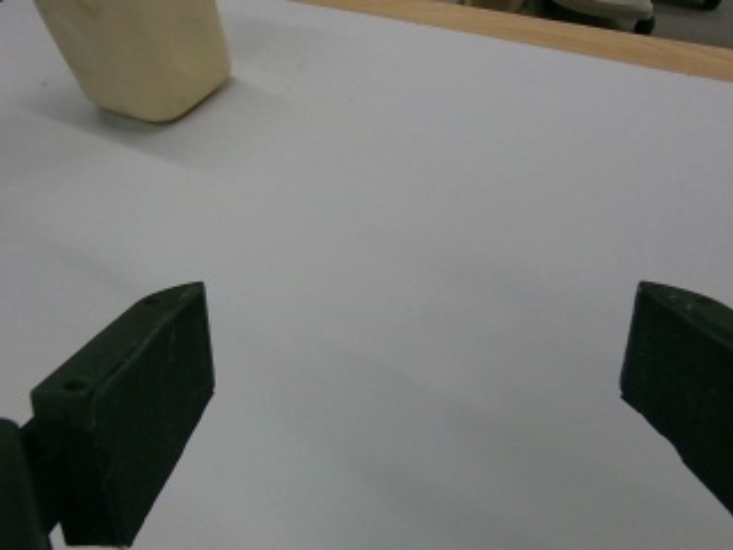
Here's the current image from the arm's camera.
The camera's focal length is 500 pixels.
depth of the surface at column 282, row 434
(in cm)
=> 18.0
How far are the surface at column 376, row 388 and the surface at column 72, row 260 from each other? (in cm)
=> 16.8
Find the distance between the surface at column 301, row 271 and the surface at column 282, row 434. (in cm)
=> 7.8
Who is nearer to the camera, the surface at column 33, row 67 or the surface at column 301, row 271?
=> surface at column 301, row 271
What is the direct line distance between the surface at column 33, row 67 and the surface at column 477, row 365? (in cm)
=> 41.5
